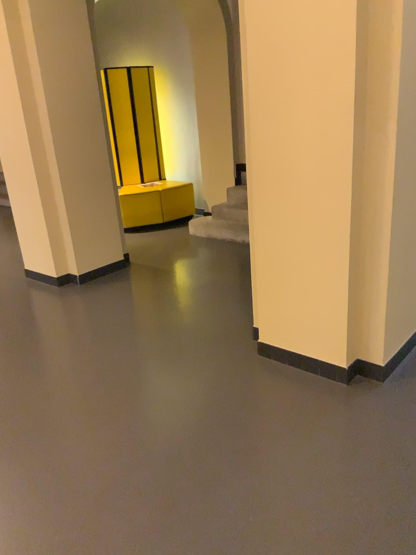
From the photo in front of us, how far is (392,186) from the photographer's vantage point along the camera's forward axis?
206 centimetres

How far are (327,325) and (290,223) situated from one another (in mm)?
550

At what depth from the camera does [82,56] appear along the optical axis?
3.77 metres

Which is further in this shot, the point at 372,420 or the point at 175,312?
the point at 175,312

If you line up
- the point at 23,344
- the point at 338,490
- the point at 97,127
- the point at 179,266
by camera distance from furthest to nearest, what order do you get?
the point at 179,266
the point at 97,127
the point at 23,344
the point at 338,490

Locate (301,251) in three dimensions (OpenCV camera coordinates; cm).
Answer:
(47, -10, 233)

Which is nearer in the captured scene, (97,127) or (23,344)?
(23,344)

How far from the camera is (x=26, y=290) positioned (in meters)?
4.09

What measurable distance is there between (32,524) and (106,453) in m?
0.41

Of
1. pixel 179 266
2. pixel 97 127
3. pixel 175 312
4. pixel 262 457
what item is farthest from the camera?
pixel 179 266

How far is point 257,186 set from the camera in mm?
2354

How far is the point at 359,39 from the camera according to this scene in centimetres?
191

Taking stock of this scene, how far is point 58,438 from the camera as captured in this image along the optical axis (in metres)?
2.16

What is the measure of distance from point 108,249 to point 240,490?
2.96 meters

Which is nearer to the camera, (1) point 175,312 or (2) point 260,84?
(2) point 260,84

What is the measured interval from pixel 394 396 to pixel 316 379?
39 cm

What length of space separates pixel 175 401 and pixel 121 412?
0.27 m

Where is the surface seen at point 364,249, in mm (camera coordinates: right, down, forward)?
(747, -105, 2201)

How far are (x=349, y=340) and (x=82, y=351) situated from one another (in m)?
1.63

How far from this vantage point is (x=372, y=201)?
2113 mm

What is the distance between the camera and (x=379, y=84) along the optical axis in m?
1.95

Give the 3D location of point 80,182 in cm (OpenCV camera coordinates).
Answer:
(-109, -77, 398)

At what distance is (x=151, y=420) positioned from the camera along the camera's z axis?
222 centimetres
